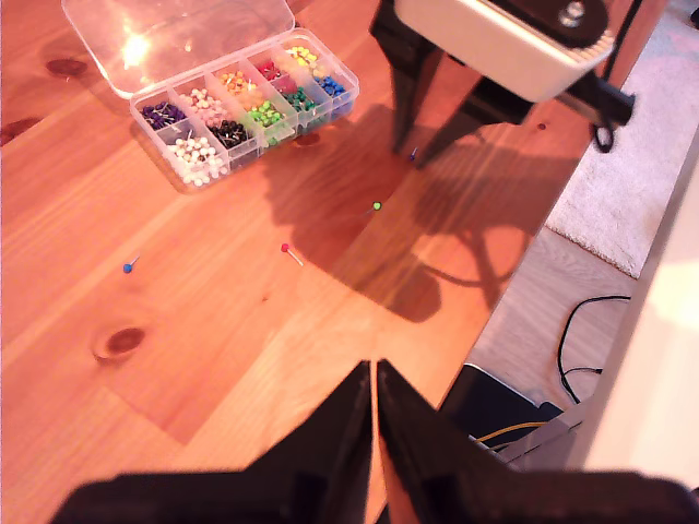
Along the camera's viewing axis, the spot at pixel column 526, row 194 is 31.9 cm out.
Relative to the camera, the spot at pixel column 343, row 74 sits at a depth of 32.2 cm.
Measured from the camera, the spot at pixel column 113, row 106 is 29.8 cm away.
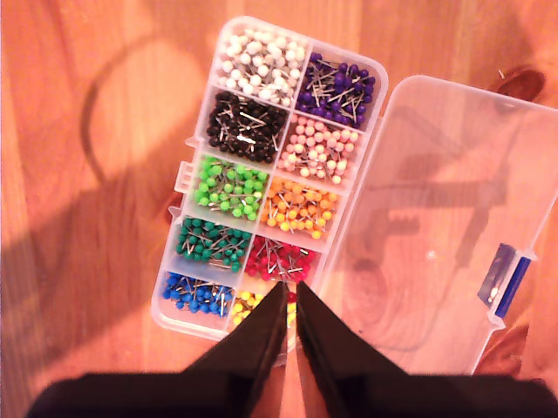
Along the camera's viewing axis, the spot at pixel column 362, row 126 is 16.1 cm out.
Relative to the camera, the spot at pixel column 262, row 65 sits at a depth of 15.3 cm.
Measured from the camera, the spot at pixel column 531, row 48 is 16.4 cm away.
